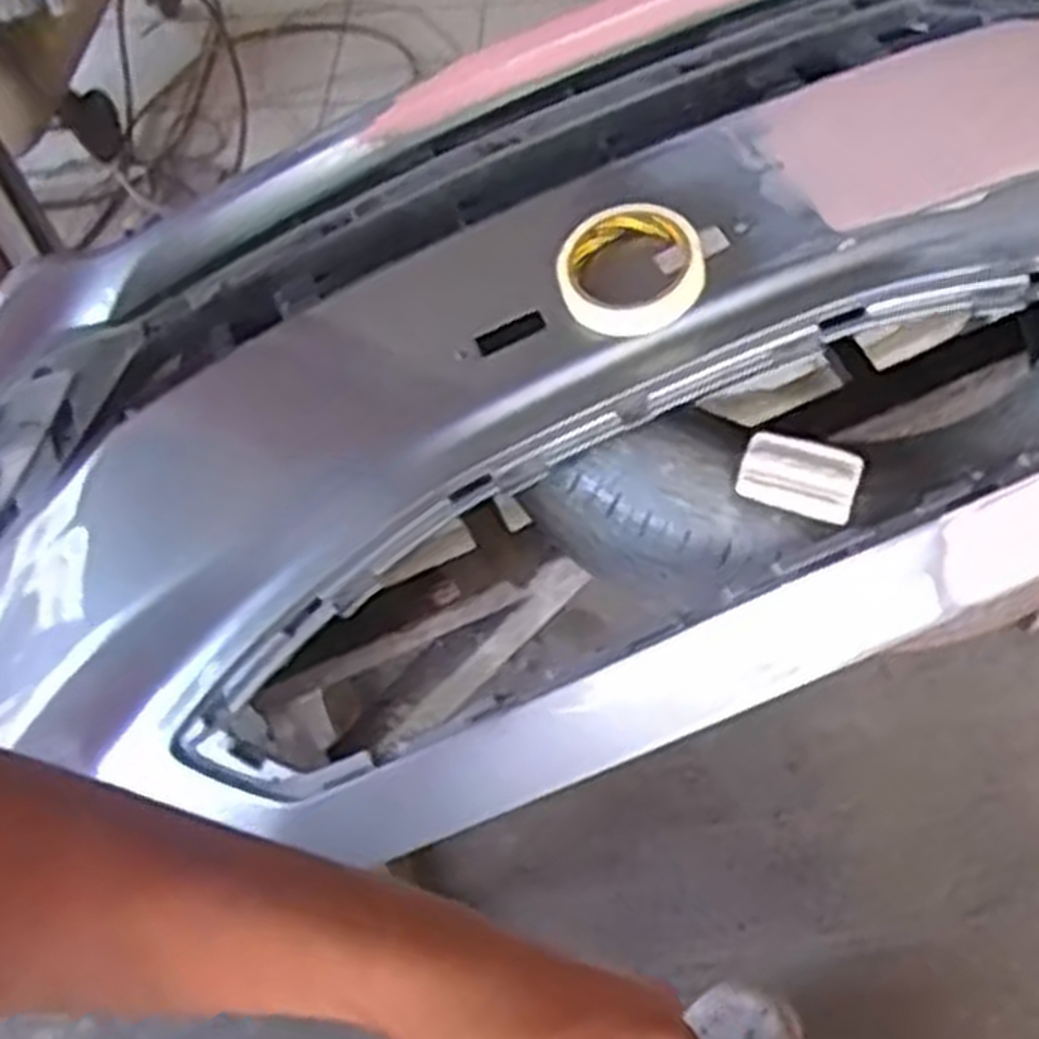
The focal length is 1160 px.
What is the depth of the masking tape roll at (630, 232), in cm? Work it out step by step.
Edges: (555, 270), (706, 271)
Actual span across the line of sight ≈ 10.2 cm
Span in pixels = √((706 - 555)² + (271 - 270)²) = 151 px
Depth = focal length · actual span / span in pixels = 1160 · 10.2 / 151 = 78.4 cm
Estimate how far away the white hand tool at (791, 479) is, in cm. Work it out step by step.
Edges: (740, 459), (857, 494)
Actual span across the line of sight ≈ 7.8 cm
Span in pixels = √((857 - 740)² + (494 - 459)²) = 122 px
Depth = focal length · actual span / span in pixels = 1160 · 7.8 / 122 = 74.2 cm
